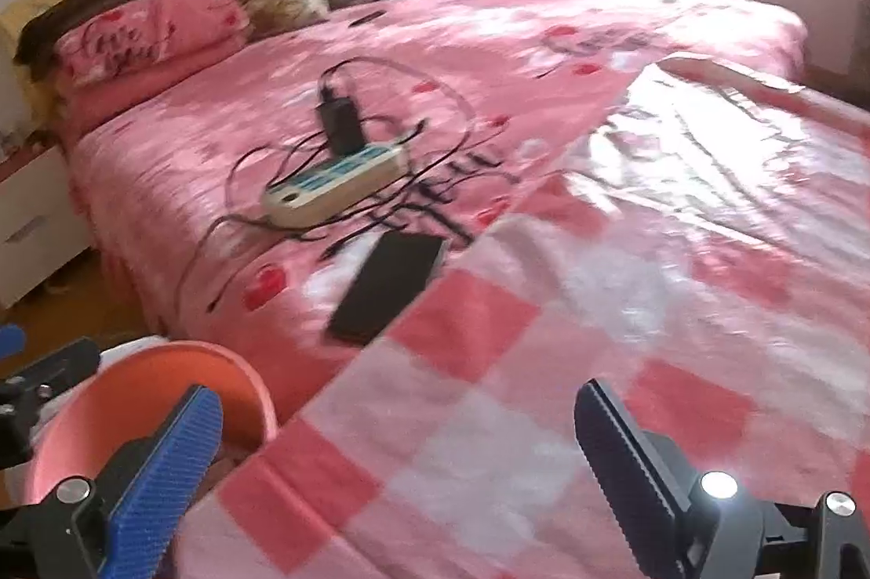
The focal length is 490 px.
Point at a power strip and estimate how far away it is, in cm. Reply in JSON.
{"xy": [326, 189], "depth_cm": 50.8}
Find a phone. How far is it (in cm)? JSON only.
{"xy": [400, 264], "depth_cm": 41.9}
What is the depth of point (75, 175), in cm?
120.3
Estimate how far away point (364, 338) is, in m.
0.355
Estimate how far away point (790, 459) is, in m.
0.133
